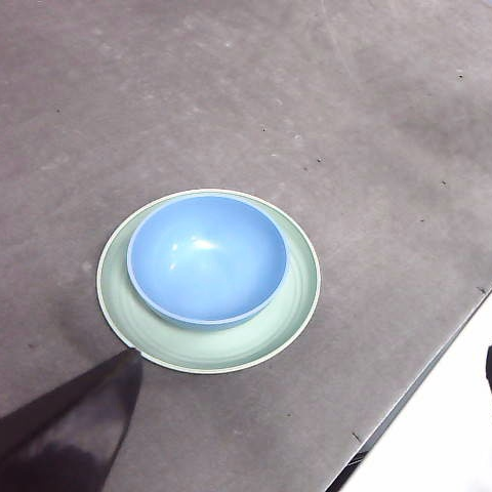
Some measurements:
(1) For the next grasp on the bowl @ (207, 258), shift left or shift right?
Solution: left
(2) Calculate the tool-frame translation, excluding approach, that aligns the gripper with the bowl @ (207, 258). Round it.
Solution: 4 in to the left and 4 in down
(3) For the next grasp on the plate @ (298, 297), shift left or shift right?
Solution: left
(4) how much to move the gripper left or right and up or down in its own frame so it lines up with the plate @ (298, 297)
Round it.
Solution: 1 in to the left and 5 in down
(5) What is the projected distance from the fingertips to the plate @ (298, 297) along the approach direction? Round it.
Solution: approximately 12 in
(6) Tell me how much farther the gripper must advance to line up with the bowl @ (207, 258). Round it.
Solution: approximately 13 in
